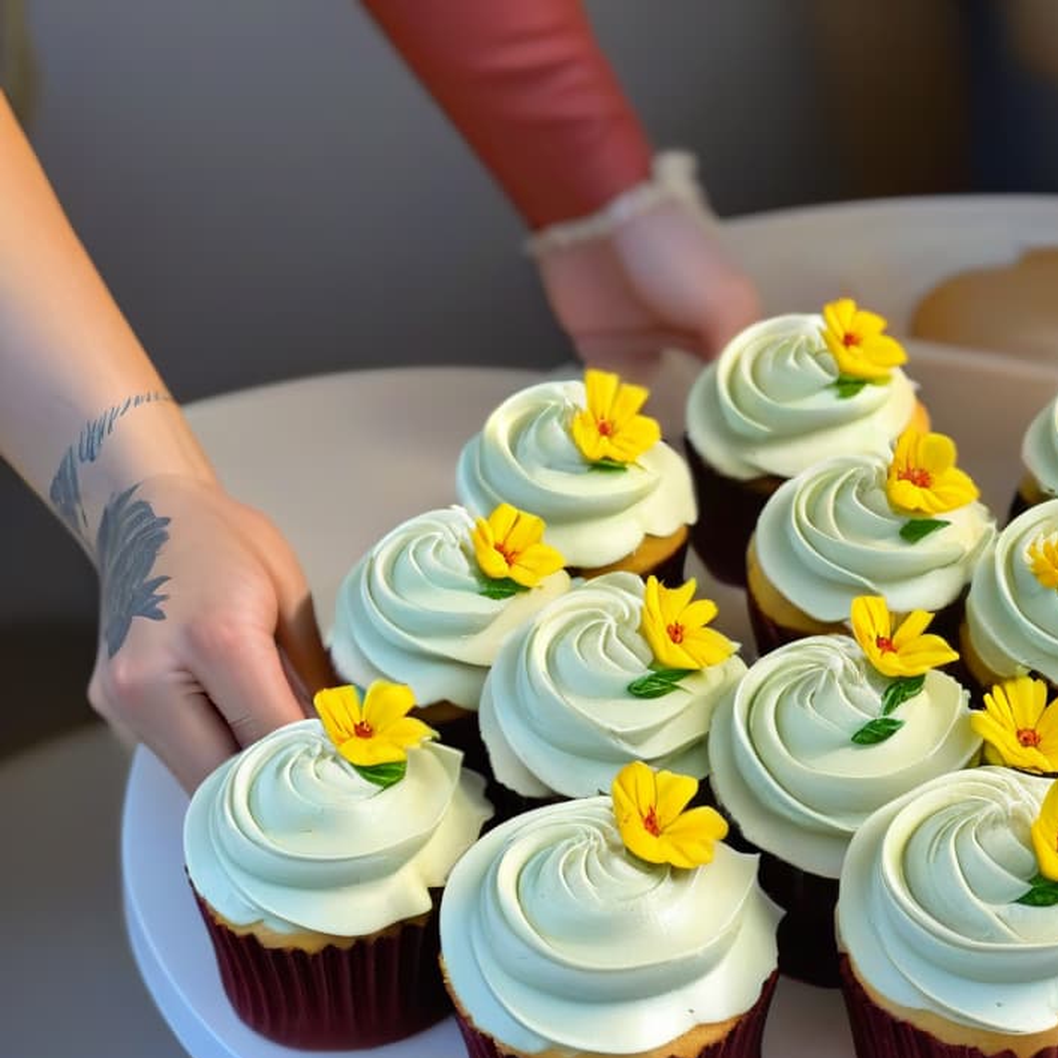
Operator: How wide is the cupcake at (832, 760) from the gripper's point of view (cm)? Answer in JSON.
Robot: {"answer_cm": 5.9}
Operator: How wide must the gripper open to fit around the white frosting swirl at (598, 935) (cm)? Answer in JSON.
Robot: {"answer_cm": 7.2}
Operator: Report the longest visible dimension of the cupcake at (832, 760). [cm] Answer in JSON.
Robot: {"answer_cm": 8.6}
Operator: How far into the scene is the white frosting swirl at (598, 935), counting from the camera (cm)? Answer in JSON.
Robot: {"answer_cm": 52.9}
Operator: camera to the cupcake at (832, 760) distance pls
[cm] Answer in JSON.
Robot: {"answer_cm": 57.1}
